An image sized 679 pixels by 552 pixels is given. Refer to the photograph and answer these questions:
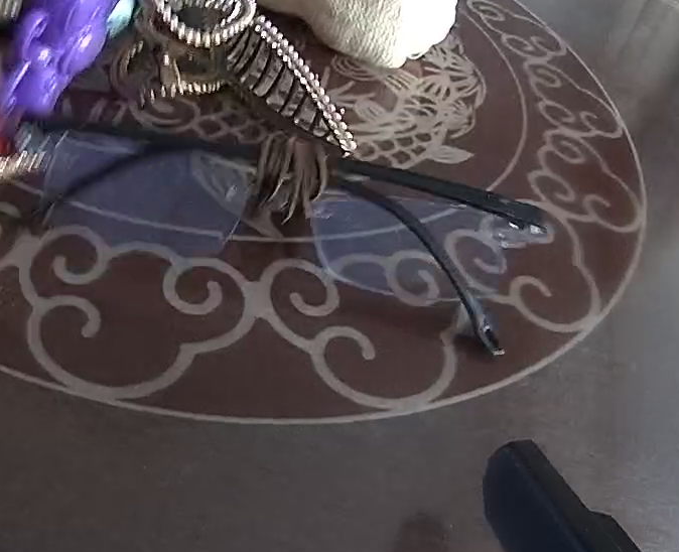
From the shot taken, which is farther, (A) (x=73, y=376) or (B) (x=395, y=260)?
(B) (x=395, y=260)

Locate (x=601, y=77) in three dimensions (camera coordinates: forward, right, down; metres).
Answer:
(0.295, 0.141, -0.101)

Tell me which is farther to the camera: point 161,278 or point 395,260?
point 395,260

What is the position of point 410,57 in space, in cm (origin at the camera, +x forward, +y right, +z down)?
(24.9, 3.2, -9.0)

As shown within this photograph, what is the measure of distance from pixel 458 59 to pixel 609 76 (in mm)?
103

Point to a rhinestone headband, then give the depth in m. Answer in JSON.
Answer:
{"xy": [290, 67], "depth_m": 0.175}

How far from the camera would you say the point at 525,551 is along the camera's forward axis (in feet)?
0.32

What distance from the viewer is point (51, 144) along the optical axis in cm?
17.0

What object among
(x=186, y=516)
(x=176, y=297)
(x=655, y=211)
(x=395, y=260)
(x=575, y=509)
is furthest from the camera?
(x=655, y=211)

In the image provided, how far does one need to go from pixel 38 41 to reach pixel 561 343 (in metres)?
0.16

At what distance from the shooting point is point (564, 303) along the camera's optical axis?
0.607 ft

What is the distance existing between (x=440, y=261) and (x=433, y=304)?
0.01m

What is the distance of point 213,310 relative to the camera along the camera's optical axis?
0.494ft

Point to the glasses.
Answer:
(309, 218)

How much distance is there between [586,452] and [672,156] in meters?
0.18

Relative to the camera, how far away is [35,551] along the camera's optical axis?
10.4 cm

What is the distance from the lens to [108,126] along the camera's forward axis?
17.2 centimetres

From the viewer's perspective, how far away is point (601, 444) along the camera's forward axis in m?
0.16

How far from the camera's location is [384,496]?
13.3 centimetres
